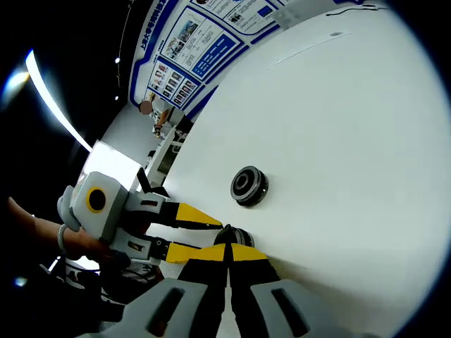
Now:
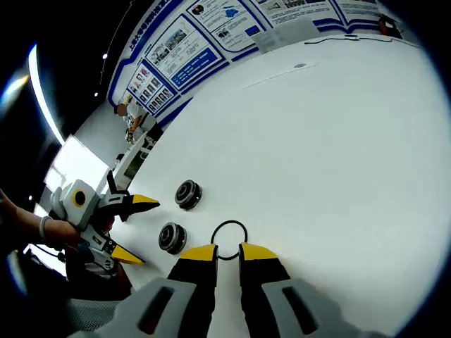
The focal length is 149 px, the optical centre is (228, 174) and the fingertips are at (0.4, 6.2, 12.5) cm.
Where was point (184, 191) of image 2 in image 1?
[246, 183]
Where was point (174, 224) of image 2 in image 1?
[233, 228]
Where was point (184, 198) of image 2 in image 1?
[247, 192]
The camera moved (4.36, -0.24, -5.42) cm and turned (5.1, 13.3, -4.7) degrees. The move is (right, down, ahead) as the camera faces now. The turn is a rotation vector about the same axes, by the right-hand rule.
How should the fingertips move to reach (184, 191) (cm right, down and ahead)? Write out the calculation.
Match in image 1: (246, 183)
Lens distortion: small
With the camera's turn undone = (246, 183) rotated by (-5.1, -13.3, 4.7) degrees = (210, 196)
Parallax in x = 210 - 184 = 26 px
Pixels from centre = 210 - 228 = -18 px
Depth = (focal length * move right - pixels from centre * move ahead) / parallax = (149 * 4.36 - (-18) * (-5.42)) / 26 = (649.64 - 97.56) / 26 = 552.08 / 26 = 21.2 cm
Right of the camera ≈ -6.4 cm
Down from the camera ≈ 2.6 cm
Offset = (right, down, depth) - fingertips = (-6.4, 2.6, 21.2) - (0.4, 6.2, 12.5) = (-6.8, -3.6, 8.7) cm
Is that point where the fingertips would close? no
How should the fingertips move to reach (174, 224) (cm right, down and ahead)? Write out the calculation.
Match in image 1: (233, 228)
Lens distortion: too large to triangulate
Depth ≈ 17.9 cm
Right of the camera ≈ -7.1 cm
Down from the camera ≈ 6.6 cm
Offset = (right, down, depth) - fingertips = (-7.1, 6.6, 17.9) - (0.4, 6.2, 12.5) = (-7.5, 0.4, 5.4) cm
Is that point where the fingertips would close? no
